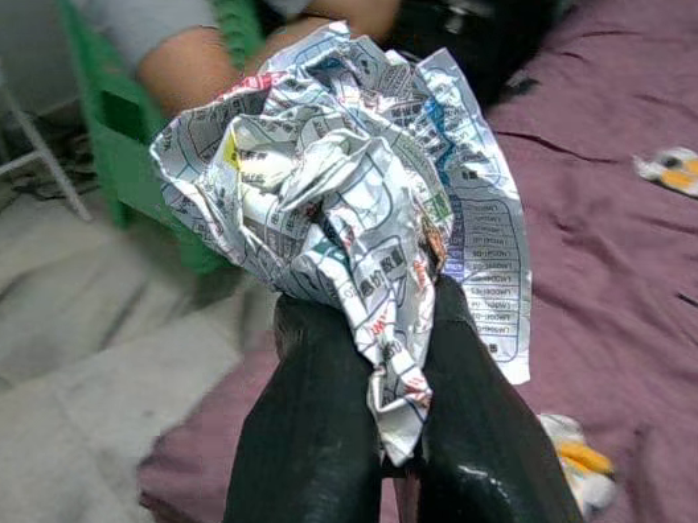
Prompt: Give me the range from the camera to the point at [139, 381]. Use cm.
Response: It's roughly 92.7 cm from the lens.

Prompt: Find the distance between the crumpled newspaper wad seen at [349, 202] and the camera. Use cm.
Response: 7.7 cm from the camera.

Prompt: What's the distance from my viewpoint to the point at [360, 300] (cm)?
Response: About 6.9 cm.

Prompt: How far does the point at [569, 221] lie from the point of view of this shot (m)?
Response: Somewhere near 0.555 m.

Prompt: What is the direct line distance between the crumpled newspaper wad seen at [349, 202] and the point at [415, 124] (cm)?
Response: 4.3 cm

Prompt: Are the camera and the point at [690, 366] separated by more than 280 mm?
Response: yes

